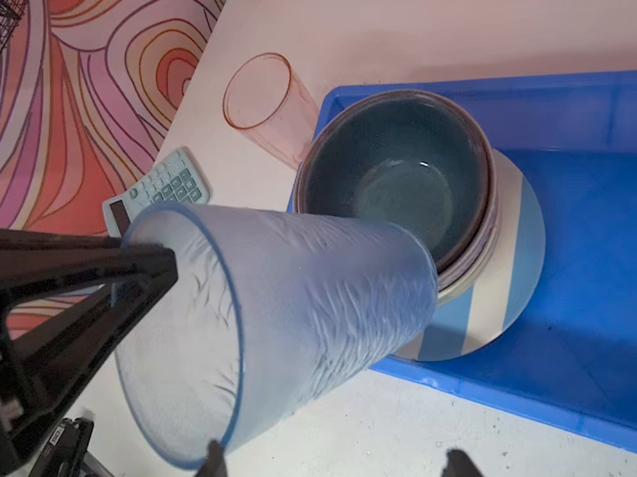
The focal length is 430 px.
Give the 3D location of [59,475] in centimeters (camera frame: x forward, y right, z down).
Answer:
(56.6, -32.5, 27.9)

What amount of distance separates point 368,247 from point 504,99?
0.24 meters

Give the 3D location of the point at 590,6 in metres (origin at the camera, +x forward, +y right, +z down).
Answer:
(0.437, 0.285, -0.229)

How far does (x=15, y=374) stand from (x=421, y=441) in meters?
0.34

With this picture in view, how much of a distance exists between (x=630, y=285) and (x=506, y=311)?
106 mm

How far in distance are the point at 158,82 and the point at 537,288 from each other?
67.5 cm

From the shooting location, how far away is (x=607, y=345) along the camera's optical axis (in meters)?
0.34

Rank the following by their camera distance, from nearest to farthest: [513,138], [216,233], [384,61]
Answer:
[216,233] < [513,138] < [384,61]

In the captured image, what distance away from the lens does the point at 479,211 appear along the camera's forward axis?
280 mm

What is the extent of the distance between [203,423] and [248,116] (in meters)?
0.35

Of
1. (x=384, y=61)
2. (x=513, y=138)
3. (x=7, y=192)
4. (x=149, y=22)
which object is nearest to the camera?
(x=513, y=138)

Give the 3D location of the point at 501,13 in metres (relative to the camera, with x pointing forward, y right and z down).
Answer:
(0.485, 0.212, -0.244)

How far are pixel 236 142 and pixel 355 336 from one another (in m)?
0.50

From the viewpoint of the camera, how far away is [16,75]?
1.956 ft

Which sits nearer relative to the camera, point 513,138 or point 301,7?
point 513,138

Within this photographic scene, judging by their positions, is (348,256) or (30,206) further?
(30,206)

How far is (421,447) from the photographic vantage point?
39.4cm

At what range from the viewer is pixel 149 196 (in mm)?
651

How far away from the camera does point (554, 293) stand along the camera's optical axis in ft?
1.22

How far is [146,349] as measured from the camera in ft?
0.61

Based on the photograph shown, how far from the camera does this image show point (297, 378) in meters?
0.15

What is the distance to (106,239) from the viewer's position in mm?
168

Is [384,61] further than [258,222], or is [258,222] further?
[384,61]
